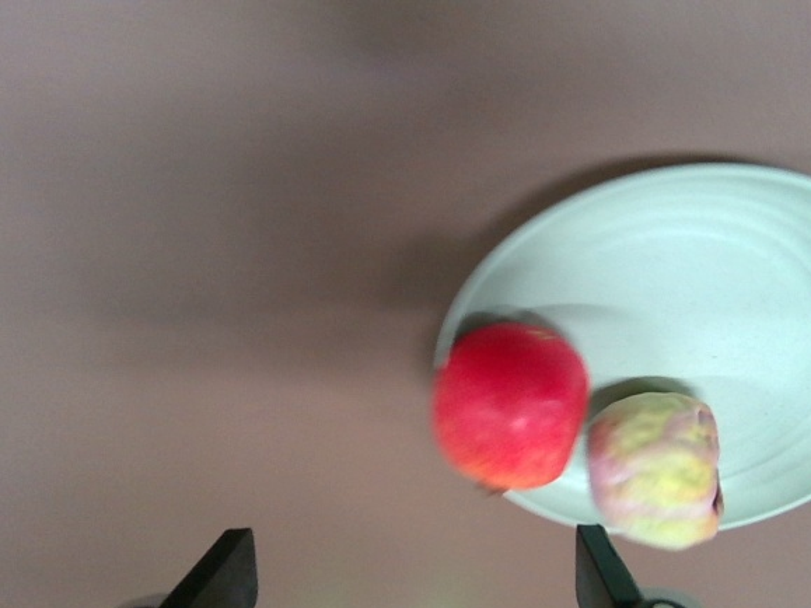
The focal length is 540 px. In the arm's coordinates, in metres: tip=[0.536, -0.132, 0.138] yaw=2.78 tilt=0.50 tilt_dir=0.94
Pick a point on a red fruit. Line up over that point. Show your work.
Red fruit: at (511, 384)
Going straight down, the gripper lands at: (464, 314)
Offset right in the image ≈ 0.026 m
Offset up in the image ≈ -0.010 m
Image right, in the arm's axes = (cos(yaw), sin(yaw)) = (cos(2.78), sin(2.78)) = (-0.935, 0.354)
Image up, in the arm's axes = (-sin(yaw), cos(yaw)) = (-0.354, -0.935)
Move = offset right × image right + offset up × image up = 0.026 × (-0.935, 0.354) + (-0.010) × (-0.354, -0.935) = (-0.021, 0.019) m
Goal = tip + move = (0.536, -0.132) + (-0.021, 0.019) = (0.515, -0.113) m
Distance to move = √((-0.021)² + 0.019²) = 0.028 m
Lined up before moving (within 0.02 m)? 0.028 ≥ 0.02, so no
